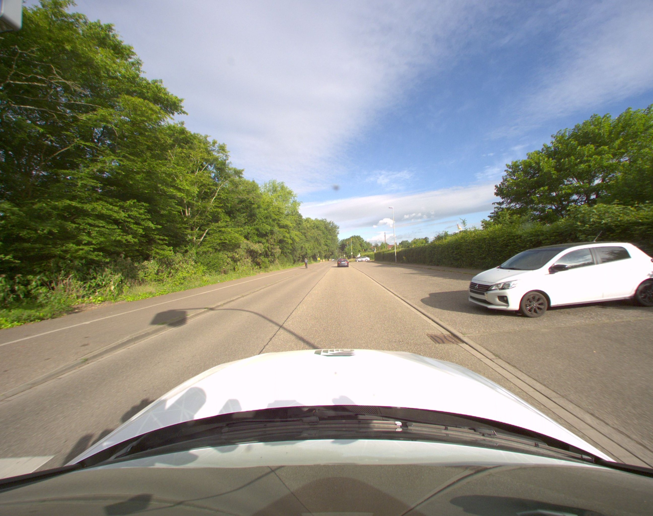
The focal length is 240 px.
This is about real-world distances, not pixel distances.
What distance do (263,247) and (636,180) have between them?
29495 millimetres

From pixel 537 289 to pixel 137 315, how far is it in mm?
10547

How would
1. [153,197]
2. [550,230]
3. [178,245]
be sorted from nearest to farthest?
1. [550,230]
2. [153,197]
3. [178,245]

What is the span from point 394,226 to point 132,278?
1235 inches

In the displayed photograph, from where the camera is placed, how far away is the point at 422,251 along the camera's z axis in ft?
88.0

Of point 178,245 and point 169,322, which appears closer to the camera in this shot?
point 169,322

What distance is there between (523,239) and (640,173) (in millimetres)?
8112

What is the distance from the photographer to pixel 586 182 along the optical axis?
1678 centimetres

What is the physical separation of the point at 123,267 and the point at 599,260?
1660 centimetres

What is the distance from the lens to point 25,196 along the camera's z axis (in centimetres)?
902

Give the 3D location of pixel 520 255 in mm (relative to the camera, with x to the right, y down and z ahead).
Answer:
(5139, -30, 6629)

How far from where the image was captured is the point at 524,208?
18504 mm

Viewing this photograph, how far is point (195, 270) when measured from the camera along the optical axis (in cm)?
1681

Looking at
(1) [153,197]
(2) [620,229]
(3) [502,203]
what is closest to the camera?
(2) [620,229]

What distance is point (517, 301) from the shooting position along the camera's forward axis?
536cm

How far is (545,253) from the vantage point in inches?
265

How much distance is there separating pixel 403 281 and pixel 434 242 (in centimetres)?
1144

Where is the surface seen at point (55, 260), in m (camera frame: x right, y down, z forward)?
(-10.98, 0.14, 9.74)

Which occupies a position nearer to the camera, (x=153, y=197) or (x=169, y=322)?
(x=169, y=322)

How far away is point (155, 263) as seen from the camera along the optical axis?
14.2 meters

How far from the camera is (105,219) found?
11.4m

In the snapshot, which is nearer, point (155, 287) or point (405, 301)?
point (405, 301)

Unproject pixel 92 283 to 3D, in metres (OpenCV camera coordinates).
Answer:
(-9.48, 1.06, 9.71)
